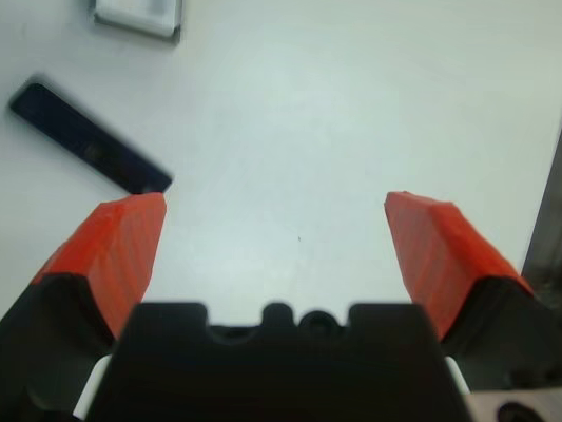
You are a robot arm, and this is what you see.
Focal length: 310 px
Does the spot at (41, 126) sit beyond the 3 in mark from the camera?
Yes.
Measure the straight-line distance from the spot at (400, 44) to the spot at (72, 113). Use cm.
27.1 cm.
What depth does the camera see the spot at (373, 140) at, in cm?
29.7 cm.
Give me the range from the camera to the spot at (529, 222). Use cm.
46.3 cm.
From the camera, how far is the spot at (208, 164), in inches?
9.0 in.
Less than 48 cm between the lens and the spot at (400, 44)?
Yes.
